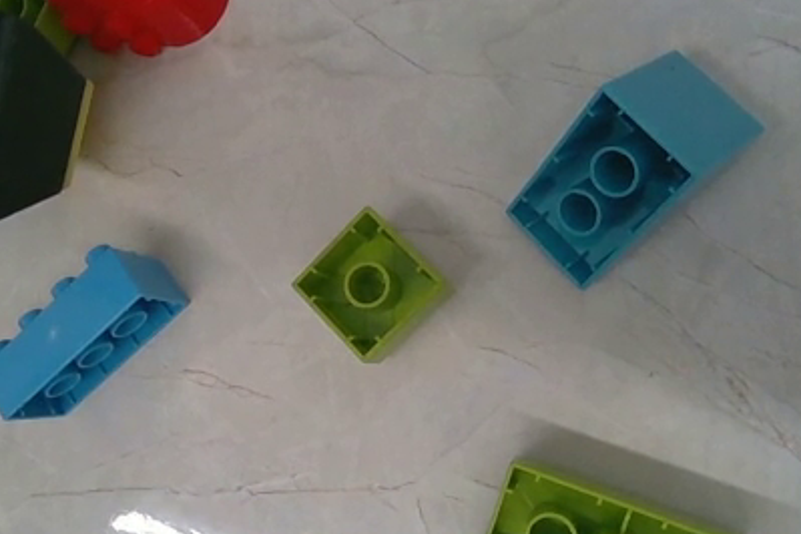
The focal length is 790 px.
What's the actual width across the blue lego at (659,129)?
1.2 in
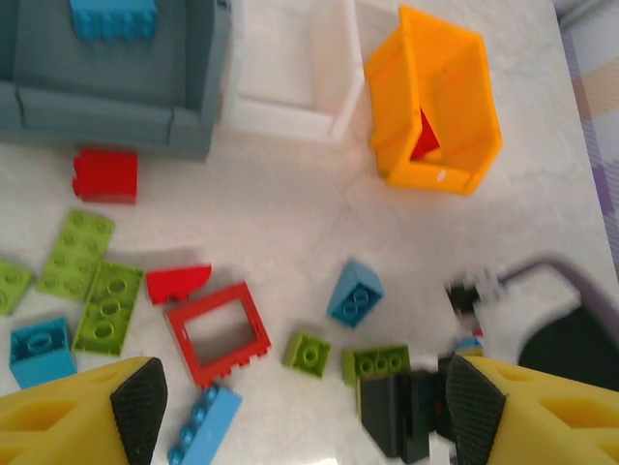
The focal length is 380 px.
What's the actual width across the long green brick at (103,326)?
1.2 in
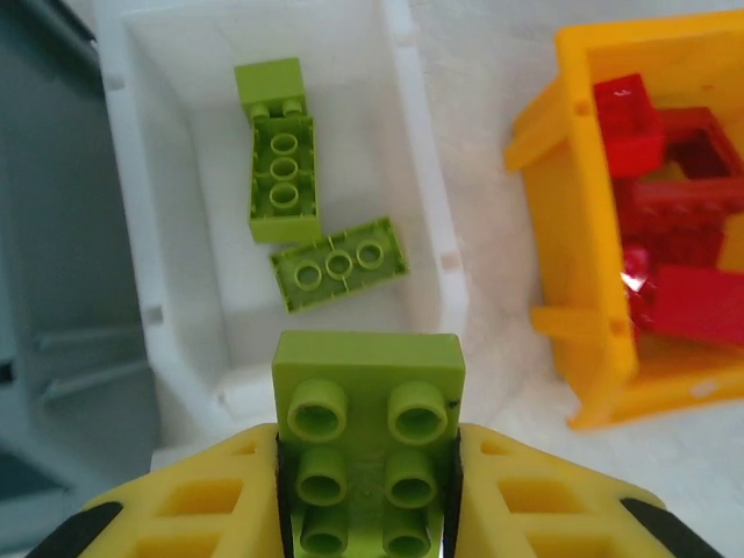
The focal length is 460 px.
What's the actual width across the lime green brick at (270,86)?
1.2 in
